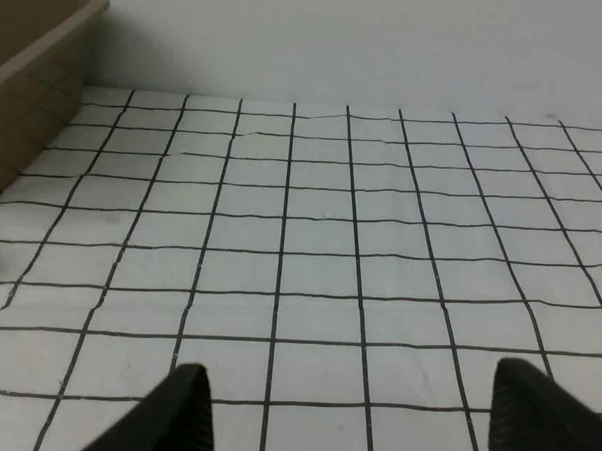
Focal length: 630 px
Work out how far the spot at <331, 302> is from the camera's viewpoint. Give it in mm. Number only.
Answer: 358
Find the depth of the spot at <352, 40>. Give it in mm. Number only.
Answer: 536
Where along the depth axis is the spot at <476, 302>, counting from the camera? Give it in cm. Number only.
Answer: 36.8
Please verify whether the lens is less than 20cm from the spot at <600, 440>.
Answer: Yep
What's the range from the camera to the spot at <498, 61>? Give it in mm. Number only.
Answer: 546
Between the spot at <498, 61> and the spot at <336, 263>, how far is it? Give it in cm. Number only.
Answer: 27.2
